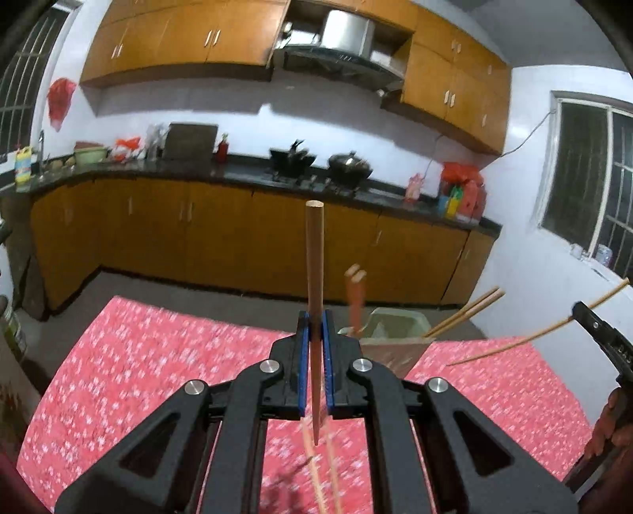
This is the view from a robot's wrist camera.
**Question:** how far away is the spot at pixel (378, 177) from the camera in this shot
1: 1.92 m
2: 1.03 m
3: 0.55 m
**Answer:** 1

**Question:** What distance separates the spot at pixel (376, 148) from the camera?
1: 2.55 m
2: 3.58 m
3: 1.81 m
4: 1.29 m
**Answer:** 3

**Question:** Could you estimate how far the spot at pixel (305, 89) is from the camera?
1: 0.40 m
2: 0.63 m
3: 0.99 m
4: 1.55 m
**Answer:** 4

**Question:** Give me the range from the camera to the spot at pixel (300, 248).
1: 0.78 m
2: 1.47 m
3: 5.25 m
4: 2.78 m
**Answer:** 2

**Question:** Find the distance between the spot at pixel (128, 136) and the camera.
1: 6.78 m
2: 3.10 m
3: 1.42 m
4: 0.65 m
**Answer:** 3

**Question:** Depth estimate for the spot at pixel (258, 175), please.
1: 1.41 m
2: 0.51 m
3: 1.00 m
4: 0.72 m
**Answer:** 1

**Question:** So how far away from us is the spot at pixel (464, 218) in this picture?
1: 3.77 m
2: 1.78 m
**Answer:** 2

